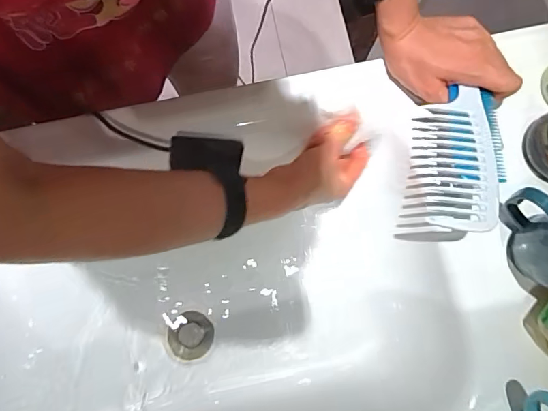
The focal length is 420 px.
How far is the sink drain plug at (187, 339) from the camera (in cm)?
55.1
